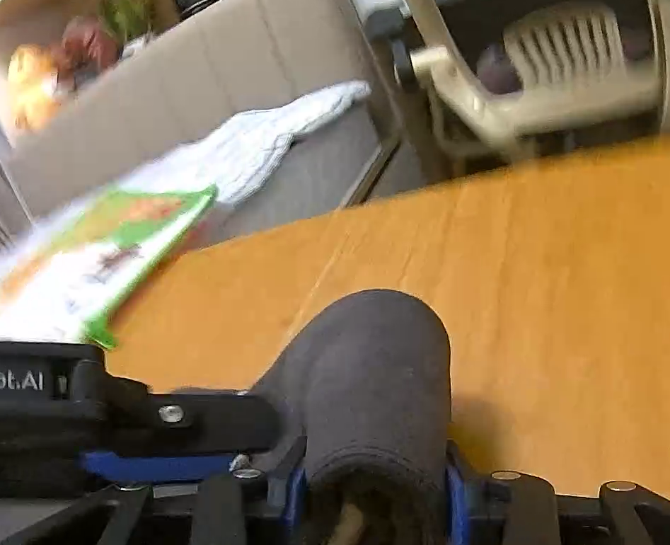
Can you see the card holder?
No

